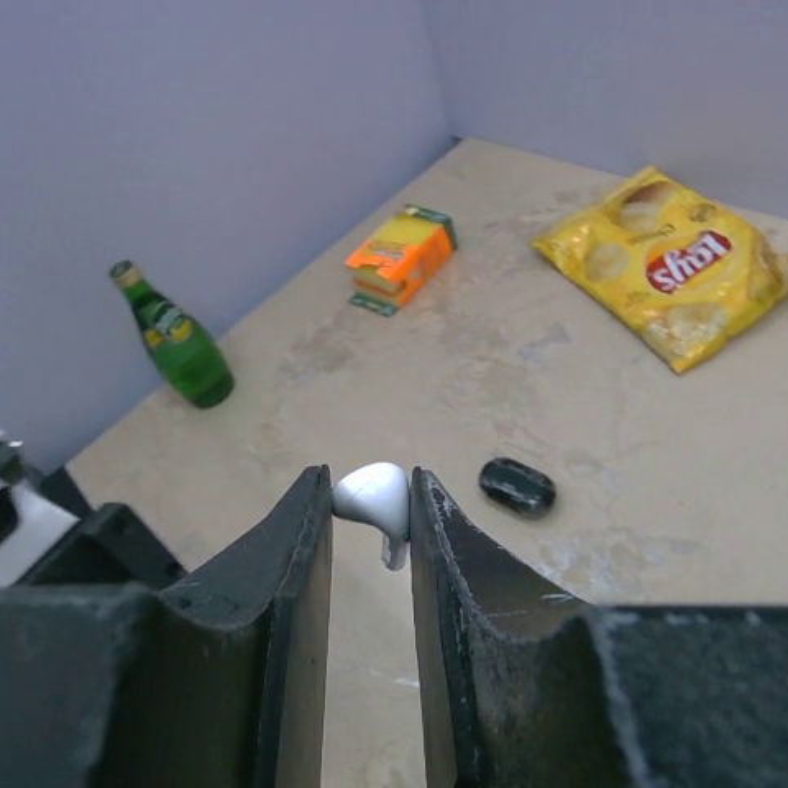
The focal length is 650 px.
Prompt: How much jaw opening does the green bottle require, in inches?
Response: 2.2 in

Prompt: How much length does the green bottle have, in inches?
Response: 7.2 in

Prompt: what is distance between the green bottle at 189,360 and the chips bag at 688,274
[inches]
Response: 19.9 in

